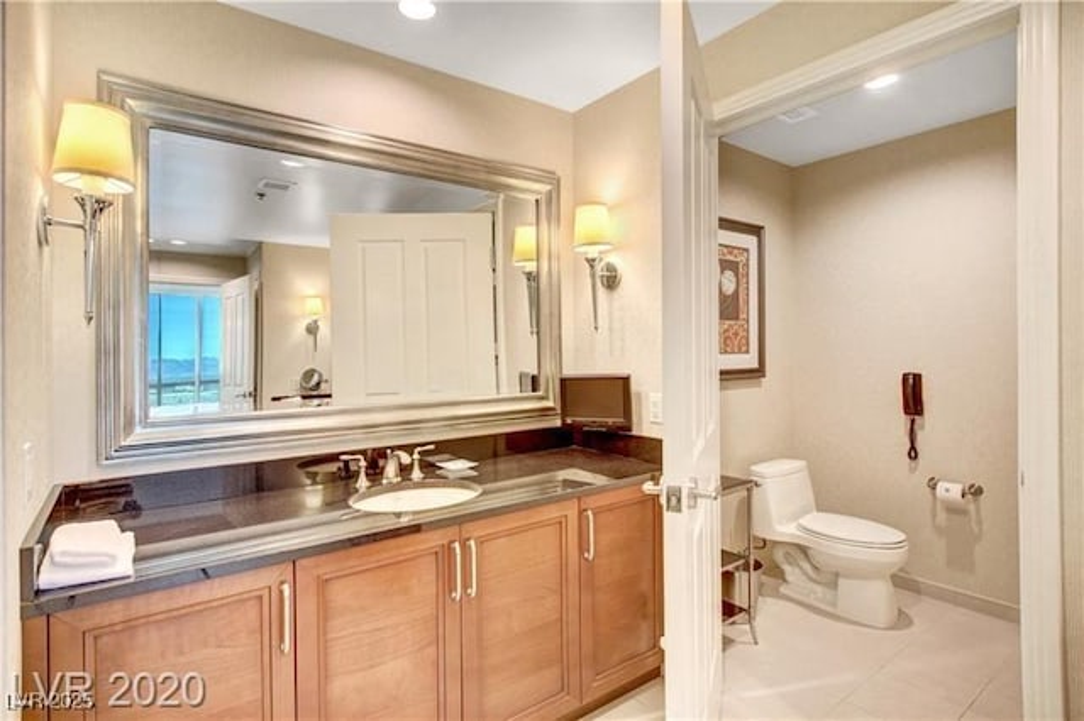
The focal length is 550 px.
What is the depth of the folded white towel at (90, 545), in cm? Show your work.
Endpoints: (47, 549), (134, 540)
Actual size ≈ 18.4 cm
Size in the image = √((134 - 47)² + (549 - 540)²) = 87 px
Distance = focal length · actual size / size in the image = 550 · 18.4 / 87 = 116.3 cm
